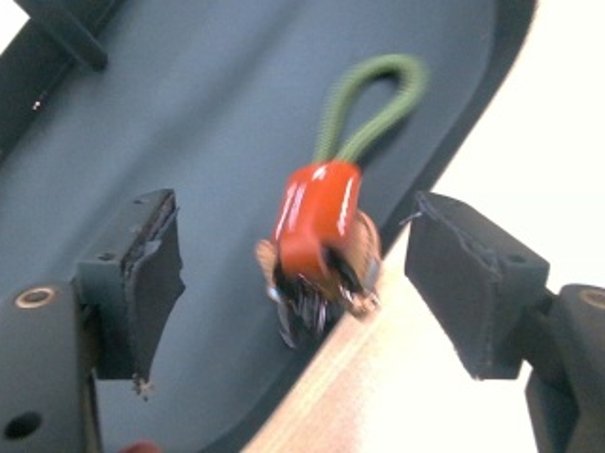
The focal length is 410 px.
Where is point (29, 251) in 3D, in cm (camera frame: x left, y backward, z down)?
(11.8, -16.6, 1.1)

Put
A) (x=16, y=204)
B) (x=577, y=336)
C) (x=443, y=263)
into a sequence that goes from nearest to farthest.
(x=577, y=336) < (x=443, y=263) < (x=16, y=204)

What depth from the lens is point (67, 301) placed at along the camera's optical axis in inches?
2.69

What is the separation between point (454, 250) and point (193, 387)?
0.412ft

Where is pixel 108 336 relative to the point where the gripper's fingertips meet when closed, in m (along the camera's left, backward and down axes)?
(0.032, 0.033, 0.026)

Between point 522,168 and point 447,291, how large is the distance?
4.22 inches

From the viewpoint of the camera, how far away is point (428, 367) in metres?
0.17

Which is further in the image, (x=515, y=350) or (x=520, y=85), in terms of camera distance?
(x=520, y=85)

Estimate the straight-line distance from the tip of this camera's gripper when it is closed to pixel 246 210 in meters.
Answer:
0.07

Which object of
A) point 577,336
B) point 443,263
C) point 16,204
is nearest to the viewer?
point 577,336

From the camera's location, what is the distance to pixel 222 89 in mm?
174

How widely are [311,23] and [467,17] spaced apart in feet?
0.22

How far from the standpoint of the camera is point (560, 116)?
0.18 meters

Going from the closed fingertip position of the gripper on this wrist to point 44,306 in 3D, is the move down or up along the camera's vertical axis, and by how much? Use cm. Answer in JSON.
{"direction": "down", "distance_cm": 1.8}

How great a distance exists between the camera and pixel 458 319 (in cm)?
9.2

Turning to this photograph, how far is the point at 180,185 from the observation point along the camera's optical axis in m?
0.17

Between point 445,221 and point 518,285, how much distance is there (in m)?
0.02

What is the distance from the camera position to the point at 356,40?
17.8cm

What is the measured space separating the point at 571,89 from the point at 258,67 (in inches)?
5.19

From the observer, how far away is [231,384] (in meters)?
0.17

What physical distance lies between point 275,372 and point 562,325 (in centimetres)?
12.1

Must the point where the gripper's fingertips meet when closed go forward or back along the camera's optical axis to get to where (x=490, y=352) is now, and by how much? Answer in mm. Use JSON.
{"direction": "back", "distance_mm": 25}

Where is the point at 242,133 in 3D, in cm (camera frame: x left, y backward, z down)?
(2.6, -17.3, -4.0)

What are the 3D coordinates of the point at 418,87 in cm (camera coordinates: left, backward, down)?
(-4.8, -17.7, -5.9)

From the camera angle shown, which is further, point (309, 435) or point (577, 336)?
point (309, 435)

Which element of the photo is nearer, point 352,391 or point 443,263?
point 443,263

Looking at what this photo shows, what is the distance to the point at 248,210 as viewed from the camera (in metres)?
0.17
